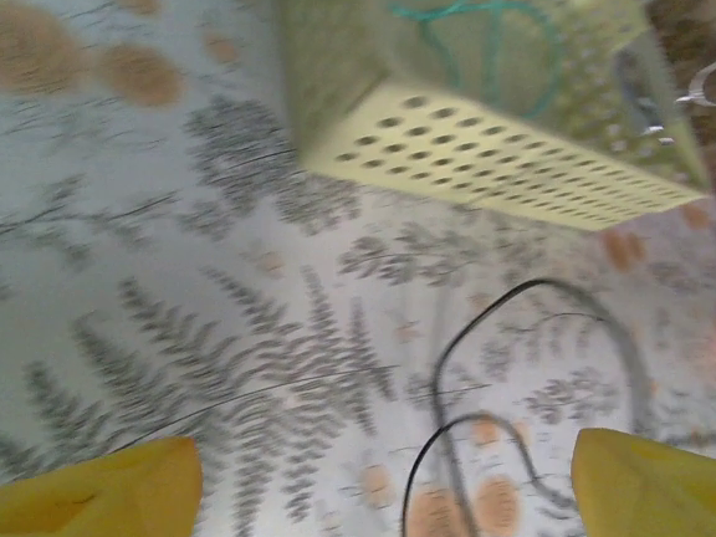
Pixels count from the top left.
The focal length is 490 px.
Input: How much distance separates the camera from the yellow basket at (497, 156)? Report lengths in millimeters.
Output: 228 mm.
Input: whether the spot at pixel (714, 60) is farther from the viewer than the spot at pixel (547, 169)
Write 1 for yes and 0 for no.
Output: 1
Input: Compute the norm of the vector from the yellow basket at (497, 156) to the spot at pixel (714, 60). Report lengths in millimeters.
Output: 695 mm.
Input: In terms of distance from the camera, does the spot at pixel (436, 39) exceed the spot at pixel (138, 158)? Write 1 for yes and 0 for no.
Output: 1
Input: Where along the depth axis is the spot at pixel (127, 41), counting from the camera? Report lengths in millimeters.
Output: 200 mm.
